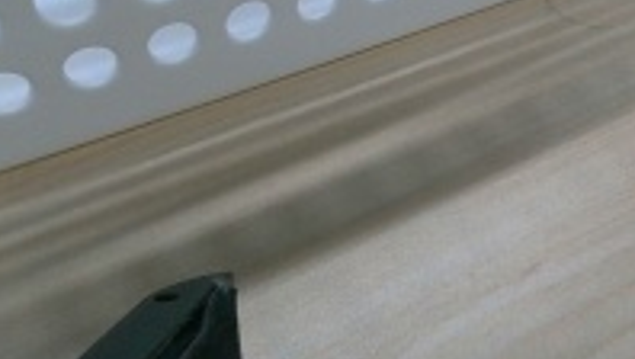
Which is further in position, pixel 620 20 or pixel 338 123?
pixel 620 20

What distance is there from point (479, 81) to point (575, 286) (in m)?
0.056

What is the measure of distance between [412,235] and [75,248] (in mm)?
64

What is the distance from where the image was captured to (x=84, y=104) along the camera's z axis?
0.143 meters

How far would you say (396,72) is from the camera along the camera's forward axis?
0.167 meters

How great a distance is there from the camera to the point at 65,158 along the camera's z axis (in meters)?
0.150

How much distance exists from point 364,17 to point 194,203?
5.5 centimetres

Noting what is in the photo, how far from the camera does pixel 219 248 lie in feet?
0.456

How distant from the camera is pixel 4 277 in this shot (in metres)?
0.135

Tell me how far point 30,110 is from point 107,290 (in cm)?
3.5

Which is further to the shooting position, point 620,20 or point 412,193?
point 620,20

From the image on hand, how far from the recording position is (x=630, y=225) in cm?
14.4

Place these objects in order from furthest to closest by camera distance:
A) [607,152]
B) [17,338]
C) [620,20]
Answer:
[620,20], [607,152], [17,338]

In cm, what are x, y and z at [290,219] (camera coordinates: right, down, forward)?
(-0.5, 0.8, 14.3)

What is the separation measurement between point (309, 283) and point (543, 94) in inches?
2.95

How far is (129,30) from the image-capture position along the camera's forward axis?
0.133 meters

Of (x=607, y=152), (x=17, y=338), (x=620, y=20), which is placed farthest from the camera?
(x=620, y=20)

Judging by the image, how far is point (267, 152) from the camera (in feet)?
0.500

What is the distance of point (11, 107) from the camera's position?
13.6 centimetres

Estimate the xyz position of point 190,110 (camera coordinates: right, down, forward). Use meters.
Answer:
(-0.026, -0.014, 0.158)

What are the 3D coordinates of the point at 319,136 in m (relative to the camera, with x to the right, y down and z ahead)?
(0.001, -0.009, 0.155)

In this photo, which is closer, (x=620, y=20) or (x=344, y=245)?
(x=344, y=245)

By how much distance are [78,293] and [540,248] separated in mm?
89
